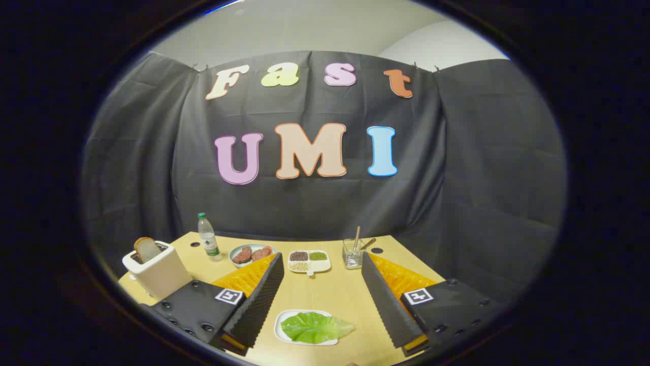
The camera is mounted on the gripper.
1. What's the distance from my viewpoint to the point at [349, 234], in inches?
35.4 inches
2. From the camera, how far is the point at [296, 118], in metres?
0.787 metres
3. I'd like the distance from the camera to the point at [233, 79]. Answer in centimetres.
71.0 centimetres
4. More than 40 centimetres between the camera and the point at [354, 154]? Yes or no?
Yes
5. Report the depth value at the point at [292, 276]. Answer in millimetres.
501 millimetres
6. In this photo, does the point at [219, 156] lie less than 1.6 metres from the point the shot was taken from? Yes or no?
Yes
